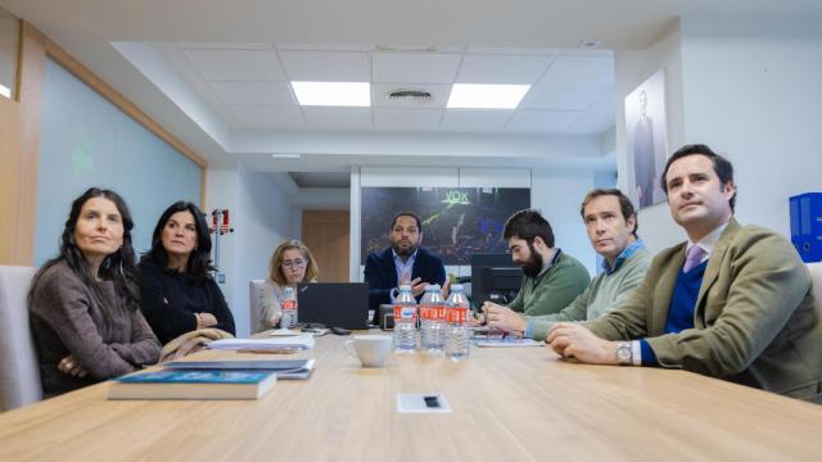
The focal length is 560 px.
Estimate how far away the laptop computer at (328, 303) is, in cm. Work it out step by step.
Edges: (297, 306), (369, 306)
Physical size ≈ 31.9 cm
Apparent size = 369 - 297 = 72 px
Distance = focal length · physical size / apparent size = 560 · 31.9 / 72 = 248.1 cm
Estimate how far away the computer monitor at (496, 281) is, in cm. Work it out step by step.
Edges: (477, 253), (477, 310)
Physical size ≈ 32.5 cm
Apparent size = 310 - 253 = 57 px
Distance = focal length · physical size / apparent size = 560 · 32.5 / 57 = 319.3 cm
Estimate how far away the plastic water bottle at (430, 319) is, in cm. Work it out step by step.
Edges: (432, 284), (432, 353)
Physical size ≈ 20.5 cm
Apparent size = 353 - 284 = 69 px
Distance = focal length · physical size / apparent size = 560 · 20.5 / 69 = 166.4 cm
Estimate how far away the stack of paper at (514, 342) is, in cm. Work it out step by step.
Edges: (473, 342), (545, 343)
Physical size ≈ 23.4 cm
Apparent size = √((545 - 473)² + (343 - 342)²) = 72 px
Distance = focal length · physical size / apparent size = 560 · 23.4 / 72 = 182.0 cm
